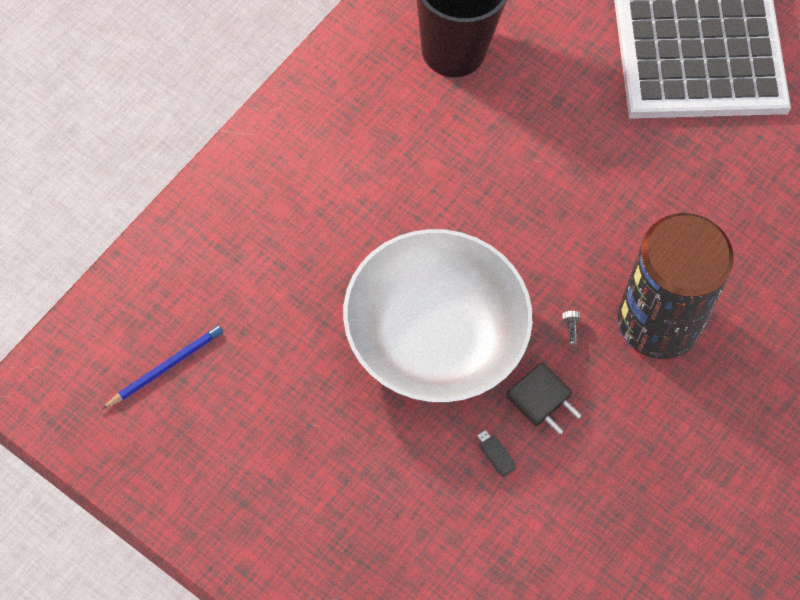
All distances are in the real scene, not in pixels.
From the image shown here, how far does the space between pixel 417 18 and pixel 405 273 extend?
239 mm

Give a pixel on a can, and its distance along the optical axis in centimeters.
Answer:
[674, 285], 134.0 centimeters

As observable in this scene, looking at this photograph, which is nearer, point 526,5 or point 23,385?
point 23,385

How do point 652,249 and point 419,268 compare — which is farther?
point 419,268

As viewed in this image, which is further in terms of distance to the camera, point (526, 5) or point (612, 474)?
point (526, 5)

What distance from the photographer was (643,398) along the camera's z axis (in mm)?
1435

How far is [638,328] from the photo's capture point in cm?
141.6

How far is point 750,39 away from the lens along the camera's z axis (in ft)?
5.094

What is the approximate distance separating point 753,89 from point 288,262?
1.316 ft

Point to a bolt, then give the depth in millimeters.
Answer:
(571, 322), 1448 millimeters

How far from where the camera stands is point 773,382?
144.5 cm

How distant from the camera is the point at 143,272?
1.458 meters

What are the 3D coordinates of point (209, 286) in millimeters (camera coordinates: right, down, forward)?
(-146, -10, 1456)

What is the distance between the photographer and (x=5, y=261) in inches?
94.00

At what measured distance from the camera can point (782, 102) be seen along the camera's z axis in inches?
60.33

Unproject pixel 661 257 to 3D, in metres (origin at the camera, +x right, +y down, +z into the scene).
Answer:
(0.185, -0.030, 1.348)

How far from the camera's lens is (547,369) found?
1.426m

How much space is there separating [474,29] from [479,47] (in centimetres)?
3.9

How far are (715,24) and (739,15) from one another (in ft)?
0.074
